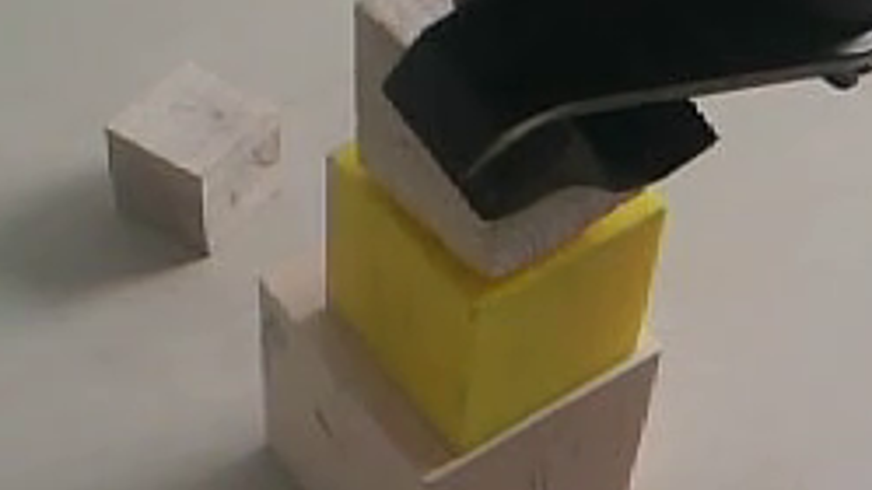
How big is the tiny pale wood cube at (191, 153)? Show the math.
Real size ≈ 5.3 cm
Edge pixels: (152, 226), (229, 84)
Size in the image = sqrt((229 - 152)^2 + (226 - 84)^2) = 162 px
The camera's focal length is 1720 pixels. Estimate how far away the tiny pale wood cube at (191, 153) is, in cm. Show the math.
Depth = focal length * real size / size in the image = 1720 * 5.3 / 162 = 56.3 cm
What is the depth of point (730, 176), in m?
0.626
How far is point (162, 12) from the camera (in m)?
0.646
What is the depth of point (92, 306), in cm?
55.1
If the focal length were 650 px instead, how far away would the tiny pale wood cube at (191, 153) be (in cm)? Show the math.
Depth = focal length * real size / size in the image = 650 * 5.3 / 162 = 21.3 cm
